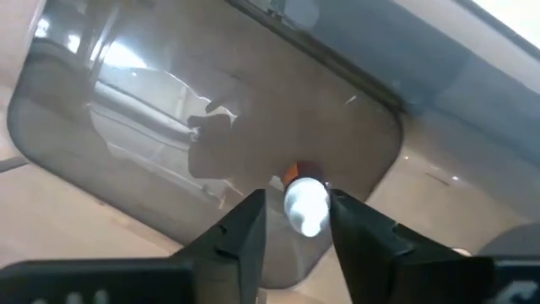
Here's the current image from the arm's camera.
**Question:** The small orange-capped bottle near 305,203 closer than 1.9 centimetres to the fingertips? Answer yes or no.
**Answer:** yes

